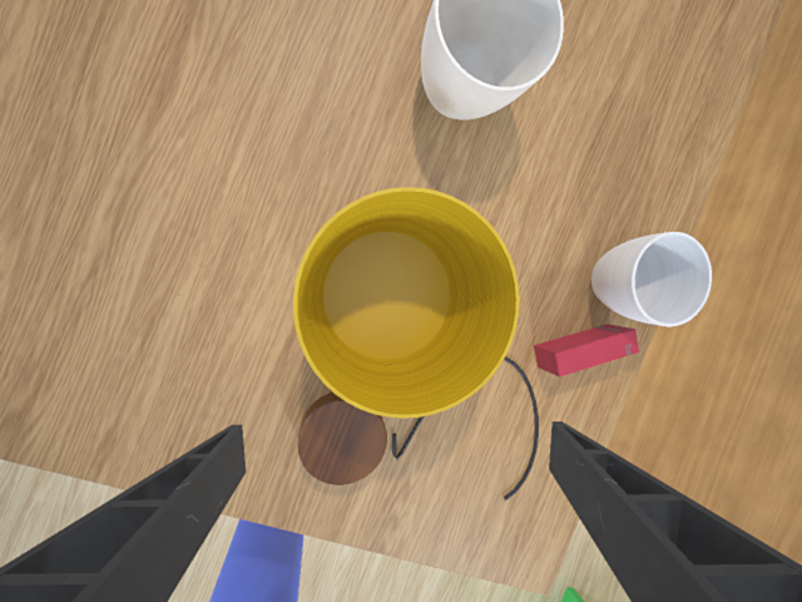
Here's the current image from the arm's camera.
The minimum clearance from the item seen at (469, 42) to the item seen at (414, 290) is 66 millimetres.
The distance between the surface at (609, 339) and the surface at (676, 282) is 72 millimetres.
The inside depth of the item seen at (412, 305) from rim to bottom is 80 millimetres.
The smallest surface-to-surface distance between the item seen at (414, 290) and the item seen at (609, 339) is 69 millimetres.
